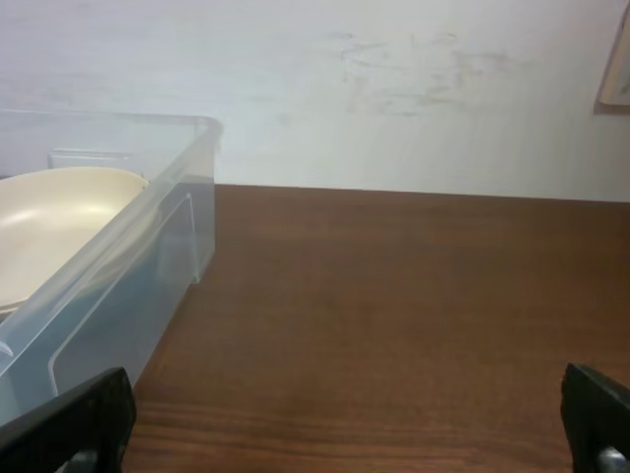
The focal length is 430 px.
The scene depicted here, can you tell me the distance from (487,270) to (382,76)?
282mm

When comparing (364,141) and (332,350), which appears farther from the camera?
(364,141)

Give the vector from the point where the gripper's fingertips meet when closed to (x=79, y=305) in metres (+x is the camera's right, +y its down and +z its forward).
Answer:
(-0.120, -0.001, 0.119)

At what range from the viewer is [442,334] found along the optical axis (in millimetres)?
360

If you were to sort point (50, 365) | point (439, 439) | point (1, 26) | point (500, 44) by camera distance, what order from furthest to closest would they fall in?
point (1, 26)
point (500, 44)
point (439, 439)
point (50, 365)

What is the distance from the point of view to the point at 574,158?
58.0cm

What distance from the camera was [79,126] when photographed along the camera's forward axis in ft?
1.42

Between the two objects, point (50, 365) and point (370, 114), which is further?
point (370, 114)

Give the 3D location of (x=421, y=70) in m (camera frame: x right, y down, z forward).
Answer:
(0.139, -0.215, 0.542)

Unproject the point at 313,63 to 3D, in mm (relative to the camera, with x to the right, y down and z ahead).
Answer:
(-2, -223, 550)

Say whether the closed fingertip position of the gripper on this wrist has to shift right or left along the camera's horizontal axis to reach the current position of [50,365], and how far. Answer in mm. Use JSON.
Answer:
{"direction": "left", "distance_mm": 125}

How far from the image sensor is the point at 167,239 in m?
0.33

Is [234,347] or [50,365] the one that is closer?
[50,365]

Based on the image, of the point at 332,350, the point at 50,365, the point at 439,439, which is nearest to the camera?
the point at 50,365

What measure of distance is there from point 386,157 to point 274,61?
197 millimetres

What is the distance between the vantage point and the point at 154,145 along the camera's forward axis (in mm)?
434

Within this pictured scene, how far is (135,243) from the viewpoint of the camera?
270 millimetres

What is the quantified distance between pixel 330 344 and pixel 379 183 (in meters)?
0.33

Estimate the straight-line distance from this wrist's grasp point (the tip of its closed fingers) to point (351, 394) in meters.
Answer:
0.23

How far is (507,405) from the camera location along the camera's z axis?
29.7cm

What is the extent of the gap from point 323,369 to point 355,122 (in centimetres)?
36.7

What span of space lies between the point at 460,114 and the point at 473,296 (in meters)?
0.28

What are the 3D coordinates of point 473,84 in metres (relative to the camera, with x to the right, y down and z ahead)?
(0.207, -0.198, 0.544)

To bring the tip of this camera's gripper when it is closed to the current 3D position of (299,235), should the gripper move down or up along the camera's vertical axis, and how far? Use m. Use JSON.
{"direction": "up", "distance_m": 0.035}

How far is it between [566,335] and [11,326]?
0.39 metres

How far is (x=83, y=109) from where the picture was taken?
601 millimetres

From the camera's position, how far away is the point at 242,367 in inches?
12.95
